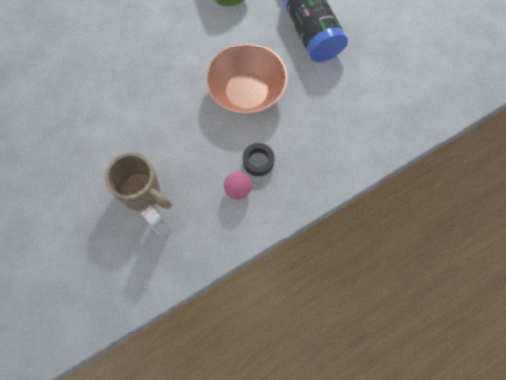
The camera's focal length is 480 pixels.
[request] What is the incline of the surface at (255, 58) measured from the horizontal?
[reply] 52°
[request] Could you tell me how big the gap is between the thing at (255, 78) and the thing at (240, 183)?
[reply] 0.097 meters
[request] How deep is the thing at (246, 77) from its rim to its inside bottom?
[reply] 0.039 meters
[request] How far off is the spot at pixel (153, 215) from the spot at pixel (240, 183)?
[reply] 0.137 meters
